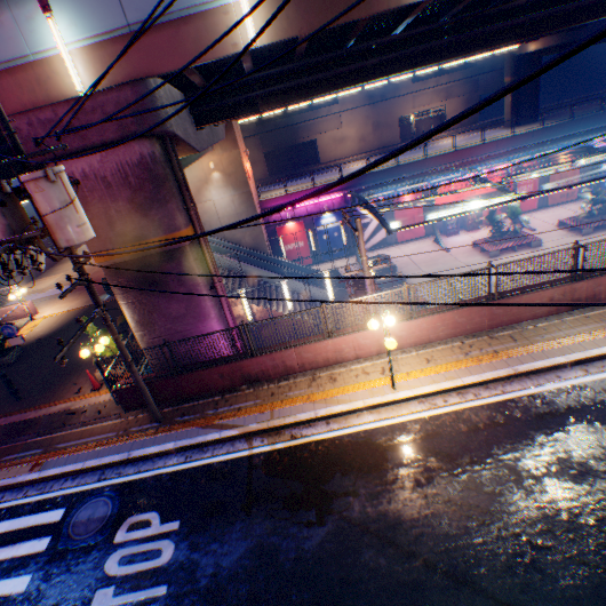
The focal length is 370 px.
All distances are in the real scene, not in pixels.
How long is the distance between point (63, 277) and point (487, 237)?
34.7 meters

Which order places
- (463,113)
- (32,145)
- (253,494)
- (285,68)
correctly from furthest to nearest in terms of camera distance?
(285,68) > (32,145) > (253,494) > (463,113)

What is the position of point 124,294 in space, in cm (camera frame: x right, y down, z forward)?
(-602, -31, 1194)

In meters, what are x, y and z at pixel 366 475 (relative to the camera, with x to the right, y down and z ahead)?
(1.44, 3.96, 8.74)

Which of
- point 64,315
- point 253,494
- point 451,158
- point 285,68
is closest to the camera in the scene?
point 253,494

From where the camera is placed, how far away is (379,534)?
24.9ft

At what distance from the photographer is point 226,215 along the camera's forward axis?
91.9ft

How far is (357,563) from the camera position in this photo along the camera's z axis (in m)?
7.21

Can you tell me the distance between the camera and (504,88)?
1.59m

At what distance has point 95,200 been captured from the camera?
10418 mm

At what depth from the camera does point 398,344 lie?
11.9 m

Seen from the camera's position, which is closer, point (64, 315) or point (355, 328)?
point (355, 328)

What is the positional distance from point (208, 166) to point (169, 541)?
24.0 metres

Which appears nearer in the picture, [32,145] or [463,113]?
[463,113]

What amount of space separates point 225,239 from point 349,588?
2530 cm

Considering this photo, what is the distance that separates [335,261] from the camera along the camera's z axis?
1377 inches

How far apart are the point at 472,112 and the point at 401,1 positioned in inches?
429

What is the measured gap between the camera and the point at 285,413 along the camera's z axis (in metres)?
10.7

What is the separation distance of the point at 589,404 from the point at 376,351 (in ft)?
17.3

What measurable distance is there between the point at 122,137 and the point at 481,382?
11.9 metres

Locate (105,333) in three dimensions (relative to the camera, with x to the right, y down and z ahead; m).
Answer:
(-7.66, 1.15, 13.80)

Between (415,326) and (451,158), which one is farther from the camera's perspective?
(451,158)

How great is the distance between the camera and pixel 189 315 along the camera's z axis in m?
12.5
